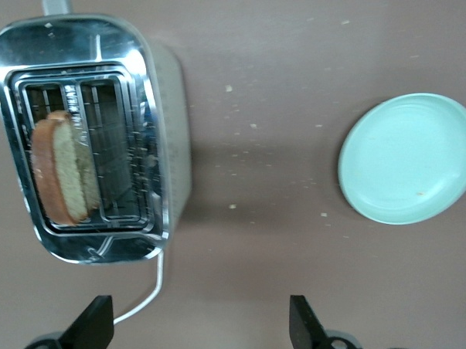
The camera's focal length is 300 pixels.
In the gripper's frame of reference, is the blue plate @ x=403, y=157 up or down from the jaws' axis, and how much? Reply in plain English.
The TCP, moving up or down in the gripper frame to center on the blue plate @ x=403, y=157, needs to go 84 mm up.
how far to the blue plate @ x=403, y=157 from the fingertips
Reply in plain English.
The blue plate @ x=403, y=157 lies roughly 423 mm from the fingertips.
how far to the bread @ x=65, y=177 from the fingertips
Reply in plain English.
The bread @ x=65, y=177 lies roughly 178 mm from the fingertips.
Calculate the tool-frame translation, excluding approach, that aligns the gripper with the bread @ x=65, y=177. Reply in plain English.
The in-plane displacement from the gripper axis to the bread @ x=65, y=177 amounts to 128 mm left and 63 mm up.
